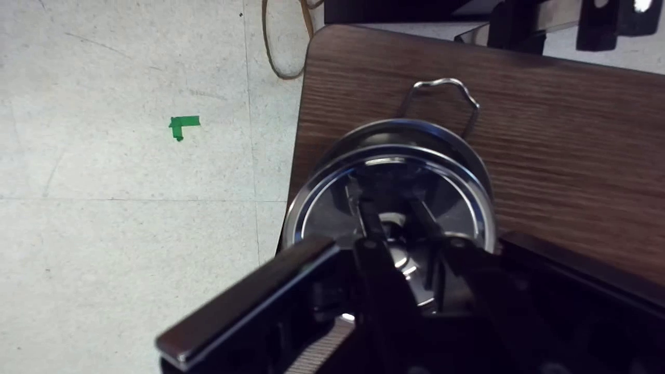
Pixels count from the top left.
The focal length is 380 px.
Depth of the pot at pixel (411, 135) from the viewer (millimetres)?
around 177 mm
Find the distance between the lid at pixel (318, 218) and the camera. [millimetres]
around 179 mm
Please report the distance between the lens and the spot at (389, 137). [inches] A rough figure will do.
around 7 in
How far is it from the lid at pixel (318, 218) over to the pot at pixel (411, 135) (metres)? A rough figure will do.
around 0.06 m
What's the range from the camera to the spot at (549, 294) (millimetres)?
around 113 mm
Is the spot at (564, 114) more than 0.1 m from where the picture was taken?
yep
